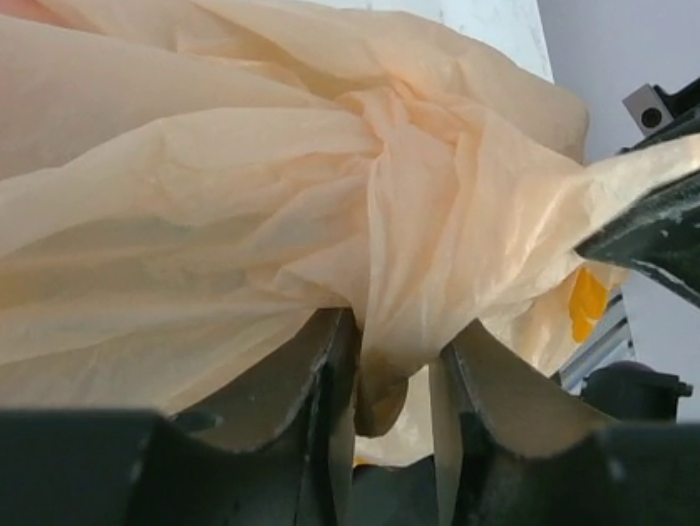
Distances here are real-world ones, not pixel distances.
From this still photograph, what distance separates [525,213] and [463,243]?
0.012 meters

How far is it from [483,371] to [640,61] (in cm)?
70.2

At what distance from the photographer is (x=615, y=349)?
2.468 ft

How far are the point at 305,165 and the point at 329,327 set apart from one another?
41 millimetres

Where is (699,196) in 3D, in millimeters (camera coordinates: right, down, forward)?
(61, -12, 110)

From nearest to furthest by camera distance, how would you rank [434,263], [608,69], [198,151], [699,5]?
1. [434,263]
2. [198,151]
3. [699,5]
4. [608,69]

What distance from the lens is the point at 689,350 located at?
0.744 metres

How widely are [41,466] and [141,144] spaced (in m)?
0.124

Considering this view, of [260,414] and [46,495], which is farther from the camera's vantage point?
[260,414]

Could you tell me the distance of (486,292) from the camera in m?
0.115

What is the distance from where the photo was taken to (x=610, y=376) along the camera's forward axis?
47.0 centimetres

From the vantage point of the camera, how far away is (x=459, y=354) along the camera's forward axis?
10.6 cm

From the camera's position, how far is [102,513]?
1.40 inches

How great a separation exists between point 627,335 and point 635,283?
64 mm

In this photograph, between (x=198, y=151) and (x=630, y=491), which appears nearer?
(x=630, y=491)

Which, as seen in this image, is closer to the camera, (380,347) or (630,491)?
(630,491)

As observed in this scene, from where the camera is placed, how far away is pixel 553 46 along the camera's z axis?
74.4 centimetres

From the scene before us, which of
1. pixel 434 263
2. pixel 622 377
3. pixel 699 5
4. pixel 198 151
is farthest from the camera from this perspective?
pixel 699 5

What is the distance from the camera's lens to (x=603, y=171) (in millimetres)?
110

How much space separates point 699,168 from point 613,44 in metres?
0.673

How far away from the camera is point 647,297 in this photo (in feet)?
2.503

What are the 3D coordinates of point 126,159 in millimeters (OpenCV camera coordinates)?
(-50, -24, 151)

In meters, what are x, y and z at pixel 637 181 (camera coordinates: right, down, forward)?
(0.050, -0.014, 0.110)
